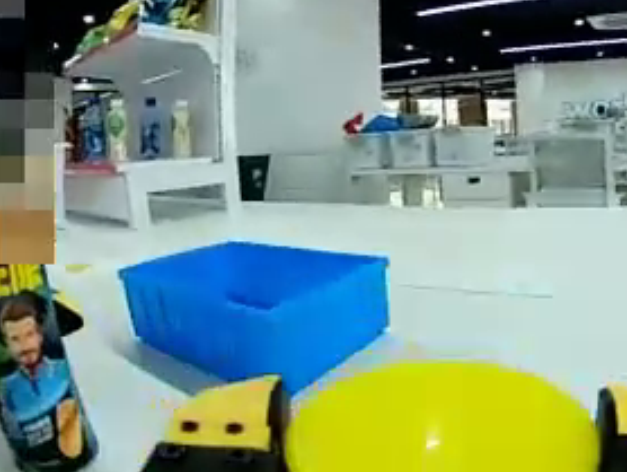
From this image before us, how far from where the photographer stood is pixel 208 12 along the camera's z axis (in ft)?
4.551

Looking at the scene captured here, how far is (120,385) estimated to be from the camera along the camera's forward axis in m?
0.381

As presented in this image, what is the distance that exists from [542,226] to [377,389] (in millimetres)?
846

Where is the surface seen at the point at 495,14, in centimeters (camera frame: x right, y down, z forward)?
(201.2, -254.9, 477.5)

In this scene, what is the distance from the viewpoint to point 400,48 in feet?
17.468

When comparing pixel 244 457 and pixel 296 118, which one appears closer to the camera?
pixel 244 457

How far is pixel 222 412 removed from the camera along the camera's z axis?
0.309ft

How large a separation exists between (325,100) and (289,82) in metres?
0.351

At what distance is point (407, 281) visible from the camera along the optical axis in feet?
2.033

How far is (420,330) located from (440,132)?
96.04 inches

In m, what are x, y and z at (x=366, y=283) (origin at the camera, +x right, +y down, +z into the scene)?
(0.045, 0.041, 0.413)

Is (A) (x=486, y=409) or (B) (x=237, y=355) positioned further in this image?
(B) (x=237, y=355)

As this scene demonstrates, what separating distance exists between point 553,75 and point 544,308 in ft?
18.509

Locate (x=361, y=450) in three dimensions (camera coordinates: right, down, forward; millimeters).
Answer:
(7, 42, 86)

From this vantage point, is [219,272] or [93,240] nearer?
[219,272]

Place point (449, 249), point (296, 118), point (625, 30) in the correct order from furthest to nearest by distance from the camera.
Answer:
point (625, 30)
point (296, 118)
point (449, 249)

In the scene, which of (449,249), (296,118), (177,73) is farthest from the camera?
(296,118)

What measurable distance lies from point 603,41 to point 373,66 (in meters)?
3.073

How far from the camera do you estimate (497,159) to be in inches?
105.39

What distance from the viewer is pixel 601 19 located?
14.074 feet

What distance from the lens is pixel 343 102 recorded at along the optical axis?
3493 millimetres

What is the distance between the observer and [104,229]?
1226mm

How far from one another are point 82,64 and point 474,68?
473.1cm
